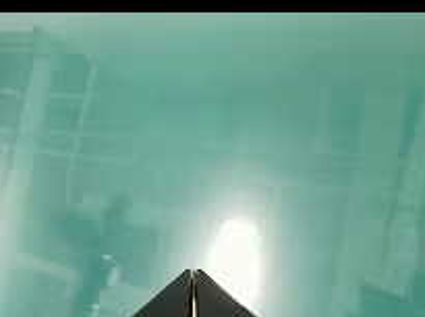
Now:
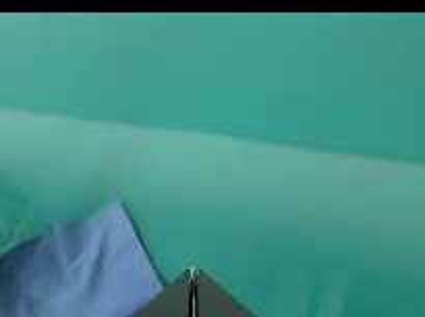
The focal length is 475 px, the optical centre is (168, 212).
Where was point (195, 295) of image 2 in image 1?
on the gripper
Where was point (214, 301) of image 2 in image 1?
on the gripper
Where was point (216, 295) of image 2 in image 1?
on the gripper
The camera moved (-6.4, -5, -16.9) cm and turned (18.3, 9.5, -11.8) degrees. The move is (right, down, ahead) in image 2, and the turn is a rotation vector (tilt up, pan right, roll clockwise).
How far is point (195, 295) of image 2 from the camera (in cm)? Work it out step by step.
Match in image 1: it moves with the camera, so can't triangulate
Depth by eye ~ 14.5 cm
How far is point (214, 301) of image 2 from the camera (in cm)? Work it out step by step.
Match in image 1: it moves with the camera, so can't triangulate
Depth by eye ~ 13.7 cm
